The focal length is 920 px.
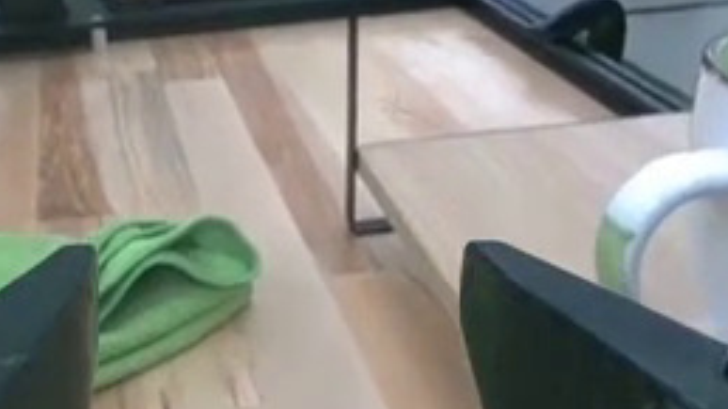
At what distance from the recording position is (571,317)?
88 millimetres

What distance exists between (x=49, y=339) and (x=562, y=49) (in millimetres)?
631

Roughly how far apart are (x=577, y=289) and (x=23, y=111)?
0.560 meters

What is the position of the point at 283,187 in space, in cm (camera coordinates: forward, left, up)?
(50.8, 4.6, 1.0)

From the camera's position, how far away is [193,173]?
0.518 meters

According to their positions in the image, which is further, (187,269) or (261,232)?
(261,232)

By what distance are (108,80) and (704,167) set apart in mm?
494

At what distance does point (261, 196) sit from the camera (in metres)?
0.497

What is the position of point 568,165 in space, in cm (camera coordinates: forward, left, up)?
(44.1, -9.0, 1.9)

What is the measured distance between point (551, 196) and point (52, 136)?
0.312m

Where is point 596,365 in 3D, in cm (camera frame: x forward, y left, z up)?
(8.4, -1.9, -1.3)

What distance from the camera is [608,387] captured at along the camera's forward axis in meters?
0.082

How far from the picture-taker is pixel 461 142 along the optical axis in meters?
0.460

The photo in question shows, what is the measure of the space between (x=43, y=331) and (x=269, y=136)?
490mm

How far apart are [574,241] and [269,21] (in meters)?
0.449

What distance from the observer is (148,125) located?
0.578m

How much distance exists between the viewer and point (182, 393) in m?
0.356

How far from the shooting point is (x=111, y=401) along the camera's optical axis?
349mm

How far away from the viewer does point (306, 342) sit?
1.271ft
